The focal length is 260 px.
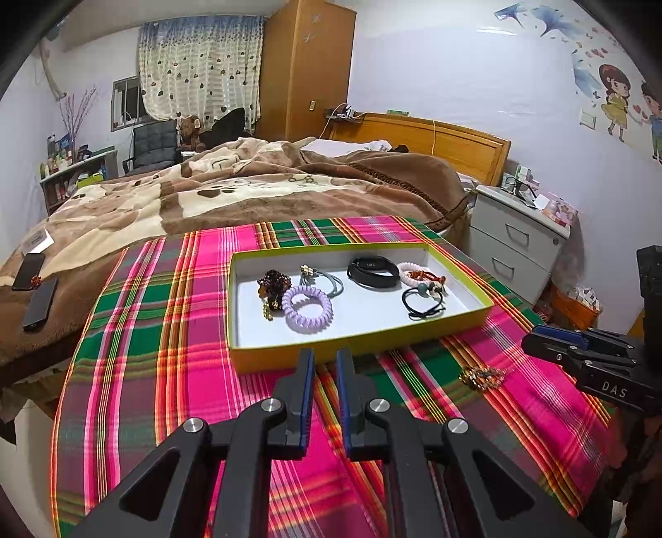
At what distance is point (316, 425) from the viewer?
0.543 feet

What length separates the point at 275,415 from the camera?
7.3 centimetres

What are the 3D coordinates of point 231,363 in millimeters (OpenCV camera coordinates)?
(-83, 63, 201)

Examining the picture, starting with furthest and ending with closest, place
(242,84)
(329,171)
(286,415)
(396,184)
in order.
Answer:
(242,84) > (329,171) > (396,184) > (286,415)

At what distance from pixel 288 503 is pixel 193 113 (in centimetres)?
277.3

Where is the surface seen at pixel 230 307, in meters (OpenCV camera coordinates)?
(-0.090, 0.017, 0.221)

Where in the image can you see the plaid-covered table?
[165,331]

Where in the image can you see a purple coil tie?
(307,308)

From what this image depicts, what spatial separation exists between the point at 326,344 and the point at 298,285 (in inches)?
4.59

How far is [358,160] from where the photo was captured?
1033 millimetres

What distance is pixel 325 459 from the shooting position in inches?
5.69

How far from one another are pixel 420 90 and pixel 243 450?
188.5 cm

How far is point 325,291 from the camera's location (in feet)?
0.96

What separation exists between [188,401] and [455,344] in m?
0.26

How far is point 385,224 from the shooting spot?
49.6 centimetres

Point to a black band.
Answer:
[372,271]

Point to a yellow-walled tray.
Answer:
[364,345]

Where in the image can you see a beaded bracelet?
[482, 377]

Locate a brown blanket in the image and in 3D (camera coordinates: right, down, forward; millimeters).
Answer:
(248, 186), at (-281, -361, 811)

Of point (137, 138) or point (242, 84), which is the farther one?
point (242, 84)

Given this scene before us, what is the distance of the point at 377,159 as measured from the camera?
0.98 metres

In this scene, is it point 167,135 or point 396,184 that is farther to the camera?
point 167,135

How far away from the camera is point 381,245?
13.52 inches
